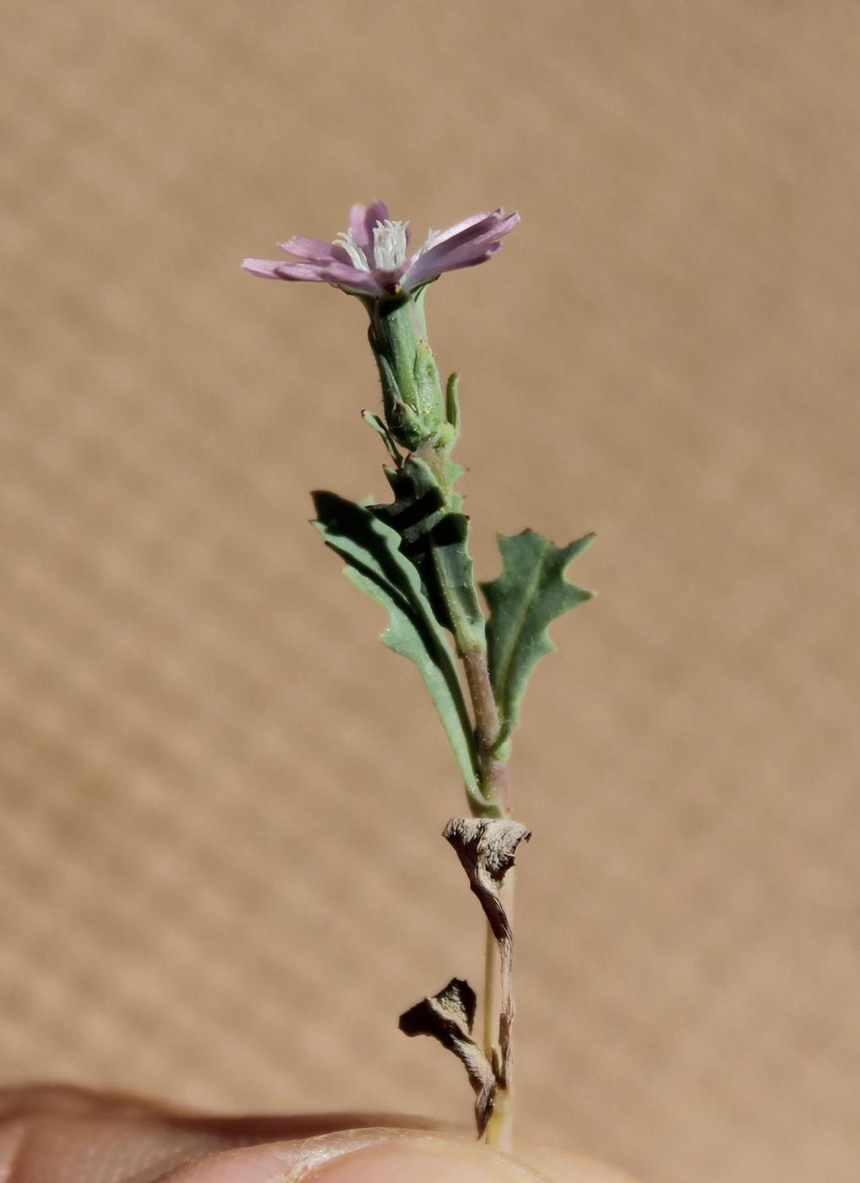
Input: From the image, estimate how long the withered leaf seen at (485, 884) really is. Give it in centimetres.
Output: 2.1 centimetres
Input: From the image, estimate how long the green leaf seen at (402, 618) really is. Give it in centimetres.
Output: 2.9 centimetres
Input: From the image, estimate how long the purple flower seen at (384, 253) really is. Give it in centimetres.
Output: 2.0 centimetres
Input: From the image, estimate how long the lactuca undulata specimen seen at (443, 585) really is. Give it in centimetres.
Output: 7.5 centimetres
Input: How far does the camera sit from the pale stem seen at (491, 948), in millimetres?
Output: 136 millimetres
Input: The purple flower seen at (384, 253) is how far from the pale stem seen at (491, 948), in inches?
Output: 2.2 inches
